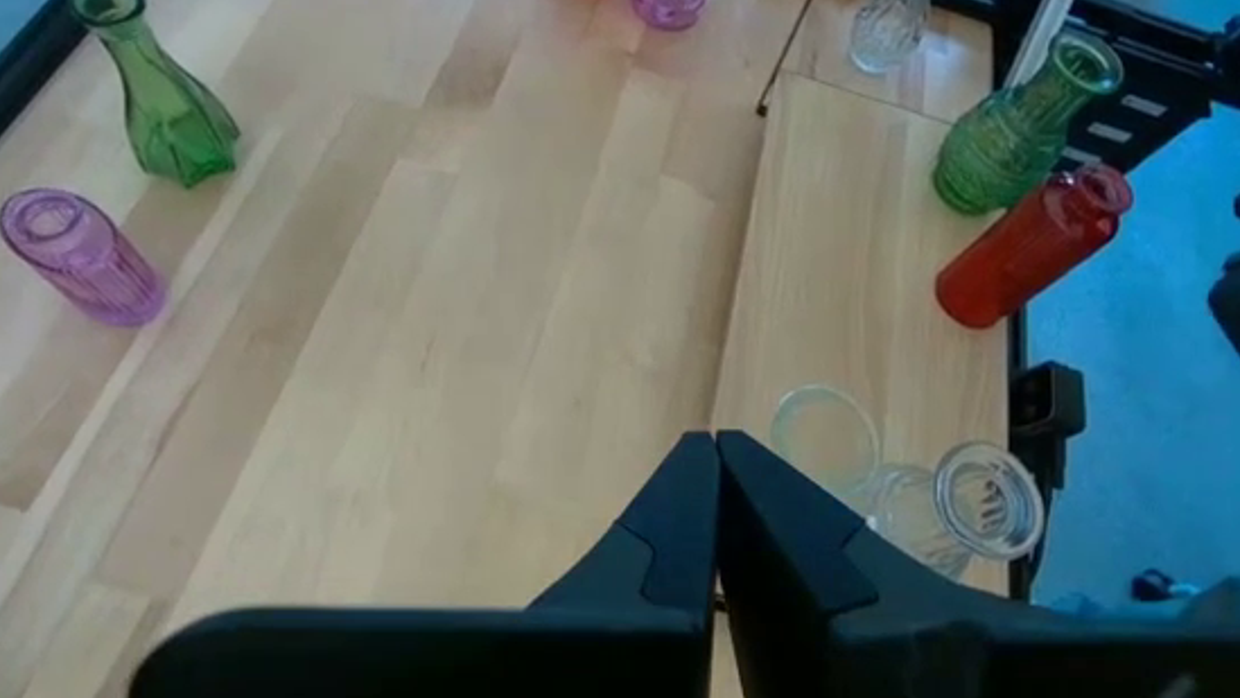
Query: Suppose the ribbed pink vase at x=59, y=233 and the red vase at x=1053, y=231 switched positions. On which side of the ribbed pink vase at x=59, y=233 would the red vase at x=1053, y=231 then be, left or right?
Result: left
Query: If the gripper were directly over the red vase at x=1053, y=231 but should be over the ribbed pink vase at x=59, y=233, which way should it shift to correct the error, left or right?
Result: left
